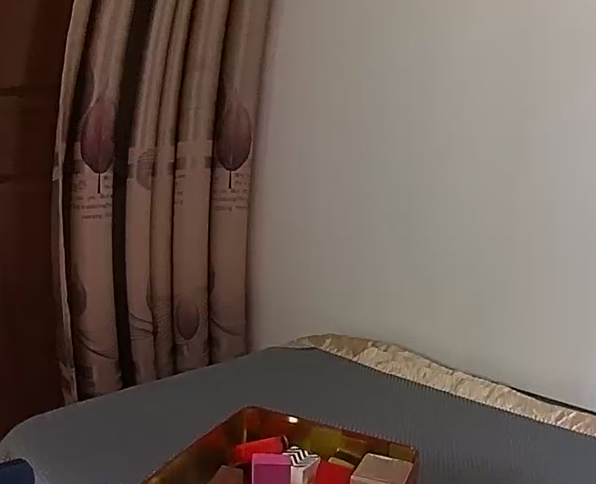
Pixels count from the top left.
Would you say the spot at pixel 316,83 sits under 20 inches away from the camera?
No.

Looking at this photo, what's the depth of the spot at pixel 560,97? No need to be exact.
24 inches.

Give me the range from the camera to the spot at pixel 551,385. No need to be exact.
24 inches.

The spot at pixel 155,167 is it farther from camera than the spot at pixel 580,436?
Yes.

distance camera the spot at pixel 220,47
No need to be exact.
40 inches.

